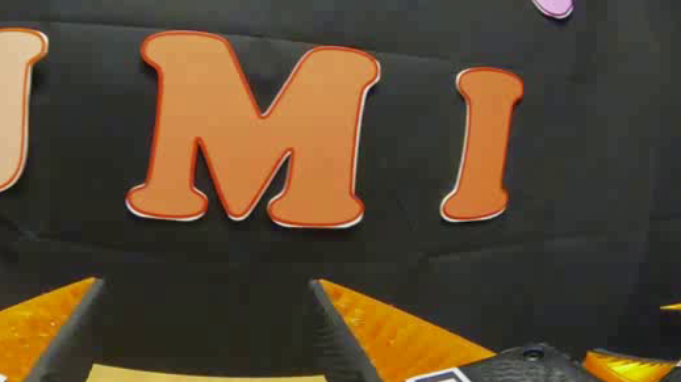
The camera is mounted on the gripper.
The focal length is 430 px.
Q1. Need depth of the surface at 137,213 from the camera. (in centimeters) Tell me briefly.
A1. Roughly 56.9 cm.

Q2. At what distance from the camera does the surface at 262,37 appear in centimeters? Answer in a sentence.
A2. It's 59.0 cm away.

Q3. please estimate depth for the surface at 270,242
(in centimeters) Tell me briefly.
A3. Maybe 64.8 cm.

Q4. Could you estimate how far the surface at 182,370 is from the camera in centimeters? Answer in a sentence.
A4. Its depth is about 68.6 cm.

